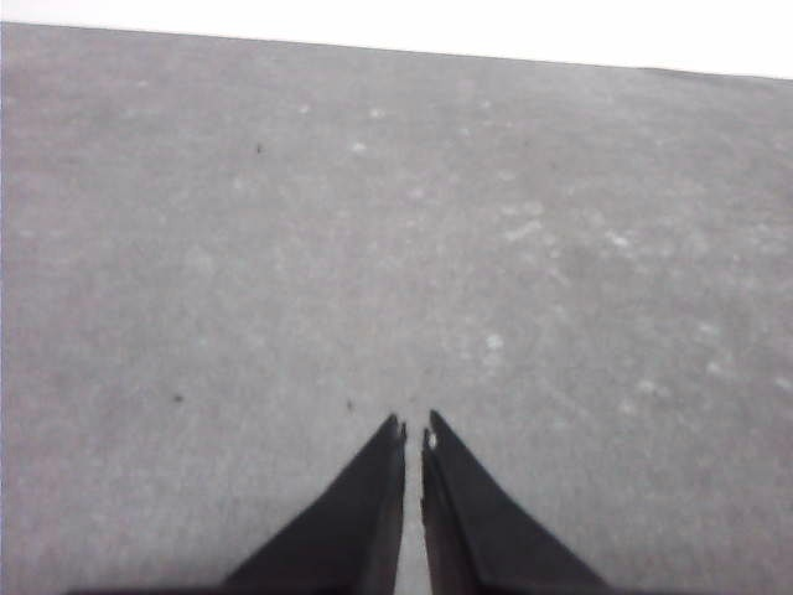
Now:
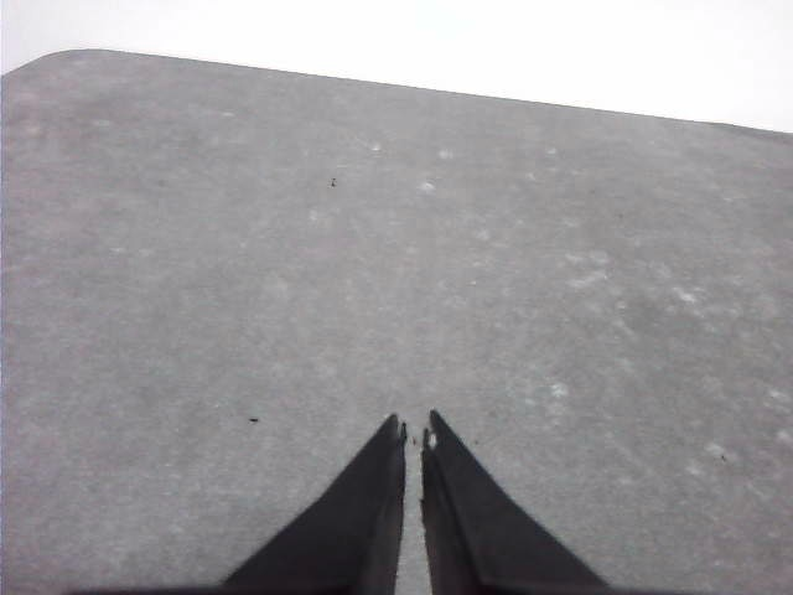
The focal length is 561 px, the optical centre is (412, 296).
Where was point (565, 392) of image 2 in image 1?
[500, 343]
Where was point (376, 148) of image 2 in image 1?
[303, 110]
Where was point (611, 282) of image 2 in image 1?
[545, 231]
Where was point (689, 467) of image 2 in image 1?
[622, 406]
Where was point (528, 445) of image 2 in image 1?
[464, 398]
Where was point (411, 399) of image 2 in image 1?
[345, 364]
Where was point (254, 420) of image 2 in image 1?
[180, 400]
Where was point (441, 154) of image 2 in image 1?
[373, 113]
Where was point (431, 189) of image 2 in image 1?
[363, 149]
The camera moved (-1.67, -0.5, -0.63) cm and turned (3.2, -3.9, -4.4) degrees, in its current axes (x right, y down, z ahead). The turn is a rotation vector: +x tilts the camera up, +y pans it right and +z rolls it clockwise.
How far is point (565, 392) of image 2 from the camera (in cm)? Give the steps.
Same point in image 1: (500, 343)
Lens distortion: small
Corrected for the turn = (500, 343) rotated by (-3.2, 3.9, 4.4) degrees = (535, 384)
Parallax in x = 535 − 565 = -30 px
Pixels from centre = 535 − 412 = 123 px
Depth = (focal length × move right − pixels from centre × move ahead) / parallax = (561 × (-1.67) − 123 × (-0.63)) / (-30) = (-936.87 − (-77.49)) / (-30) = -859.38 / (-30) = 28.6 cm
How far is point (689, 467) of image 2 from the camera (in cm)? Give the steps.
Same point in image 1: (622, 406)
Lens distortion: small
Corrected for the turn = (622, 406) rotated by (-3.2, 3.9, 4.4) degrees = (659, 461)
Parallax in x = 659 − 689 = -30 px
Pixels from centre = 659 − 412 = 247 px
Depth = (focal length × move right − pixels from centre × move ahead) / parallax = (561 × (-1.67) − 247 × (-0.63)) / (-30) = (-936.87 − (-155.61)) / (-30) = -781.26 / (-30) = 26.0 cm
